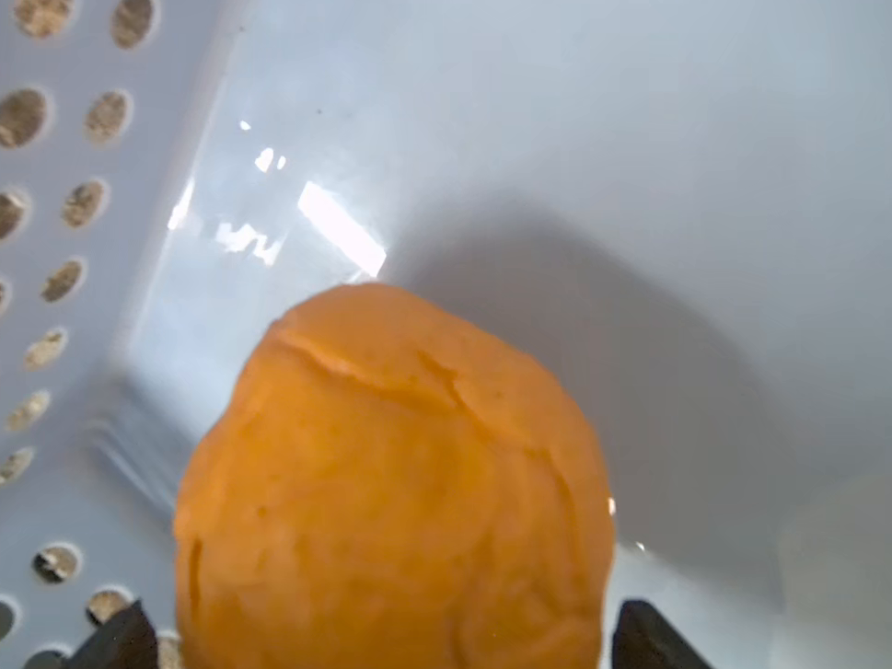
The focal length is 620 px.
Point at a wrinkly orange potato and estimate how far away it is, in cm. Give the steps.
Location: (393, 511)
Edges: (177, 563), (610, 563)
Size in the image = 610 - 177 = 433 px
True size ≈ 5.6 cm
Distance = focal length * true size / size in the image = 620 * 5.6 / 433 = 8.0 cm
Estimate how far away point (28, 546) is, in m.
0.128
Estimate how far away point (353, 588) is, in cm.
7.3
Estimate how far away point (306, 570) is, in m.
0.074
